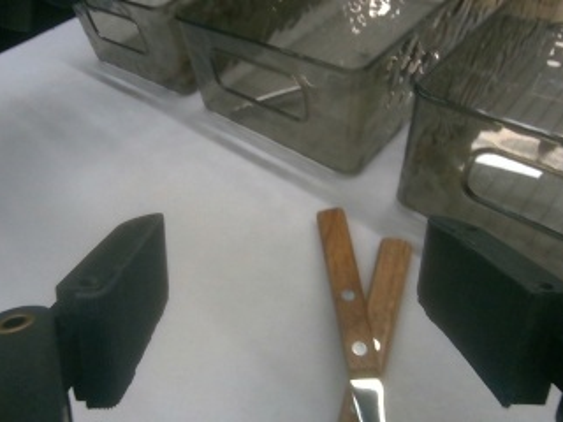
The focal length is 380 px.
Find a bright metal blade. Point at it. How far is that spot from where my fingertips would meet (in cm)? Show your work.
Where the fingertips would meet: pixel (288, 233), depth ≈ 11.2 cm
Bright metal blade: pixel (365, 400), depth ≈ 15.3 cm
Ahead = object depth − fingertip depth = 15.3 − 11.2 = 4.1 cm
Right of the fingertips ≈ 3.4 cm
Down from the fingertips ≈ 7.0 cm
Distance = √(ahead² + right² + down²) = √(4.1² + 3.4² + 7.0²) = 8.8 cm
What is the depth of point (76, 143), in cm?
31.4
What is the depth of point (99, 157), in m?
0.30
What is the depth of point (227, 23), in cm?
30.2
